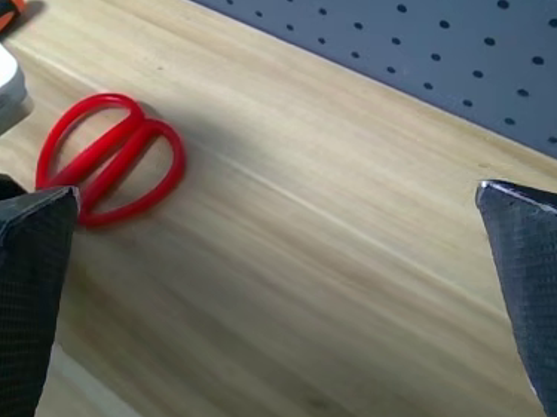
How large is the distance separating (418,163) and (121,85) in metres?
0.197

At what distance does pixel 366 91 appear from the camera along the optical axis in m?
0.359

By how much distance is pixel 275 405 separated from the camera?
0.279 m

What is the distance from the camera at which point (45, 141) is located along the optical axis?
366 millimetres

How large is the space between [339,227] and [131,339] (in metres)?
0.123

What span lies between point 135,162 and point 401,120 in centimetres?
16.1

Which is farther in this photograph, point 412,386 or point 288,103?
point 288,103

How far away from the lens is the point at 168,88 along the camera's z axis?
1.230 ft

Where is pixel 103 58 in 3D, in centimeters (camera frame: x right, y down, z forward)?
(-12.3, -10.5, 39.3)

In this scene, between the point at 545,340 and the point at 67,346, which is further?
the point at 67,346

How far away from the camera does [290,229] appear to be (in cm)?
32.2

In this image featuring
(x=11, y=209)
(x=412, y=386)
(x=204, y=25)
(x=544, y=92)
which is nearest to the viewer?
(x=11, y=209)

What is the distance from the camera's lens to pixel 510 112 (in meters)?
0.363

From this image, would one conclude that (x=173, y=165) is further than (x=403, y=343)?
Yes

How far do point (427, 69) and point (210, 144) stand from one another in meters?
0.143

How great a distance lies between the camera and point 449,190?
0.327 m

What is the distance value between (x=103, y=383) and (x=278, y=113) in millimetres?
182

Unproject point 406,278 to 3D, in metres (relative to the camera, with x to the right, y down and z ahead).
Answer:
(0.063, 0.034, 0.306)

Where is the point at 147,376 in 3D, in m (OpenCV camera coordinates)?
(-0.064, 0.081, 0.287)

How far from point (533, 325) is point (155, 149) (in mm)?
294

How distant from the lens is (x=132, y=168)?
35.1cm

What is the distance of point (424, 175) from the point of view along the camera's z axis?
0.332 m

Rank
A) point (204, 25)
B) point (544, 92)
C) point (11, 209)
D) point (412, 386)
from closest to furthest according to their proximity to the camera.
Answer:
point (11, 209) < point (412, 386) < point (544, 92) < point (204, 25)
